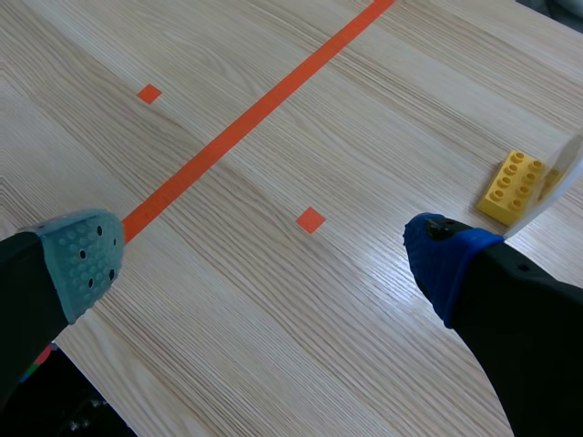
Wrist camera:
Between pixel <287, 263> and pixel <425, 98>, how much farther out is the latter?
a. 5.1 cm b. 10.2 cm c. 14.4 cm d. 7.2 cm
d

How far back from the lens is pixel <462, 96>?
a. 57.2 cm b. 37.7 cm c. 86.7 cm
b

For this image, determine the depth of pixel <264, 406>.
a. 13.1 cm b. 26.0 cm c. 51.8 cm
b

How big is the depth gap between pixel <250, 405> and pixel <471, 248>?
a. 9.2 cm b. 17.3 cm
b

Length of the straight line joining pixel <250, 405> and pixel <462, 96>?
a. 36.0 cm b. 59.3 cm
a

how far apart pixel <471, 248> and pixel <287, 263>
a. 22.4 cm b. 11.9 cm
a

